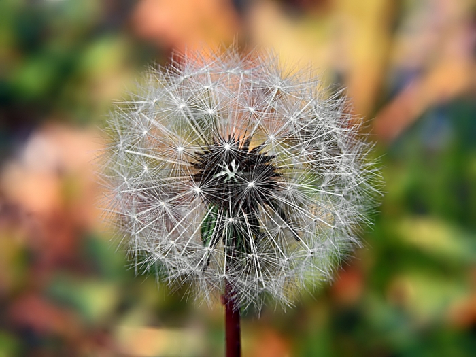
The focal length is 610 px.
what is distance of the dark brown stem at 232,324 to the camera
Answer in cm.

about 10.3 cm

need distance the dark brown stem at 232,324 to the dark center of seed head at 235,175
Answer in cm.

about 2.7 cm

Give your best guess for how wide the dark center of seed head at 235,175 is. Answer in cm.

about 1.3 cm

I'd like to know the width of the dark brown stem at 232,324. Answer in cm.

about 0.2 cm

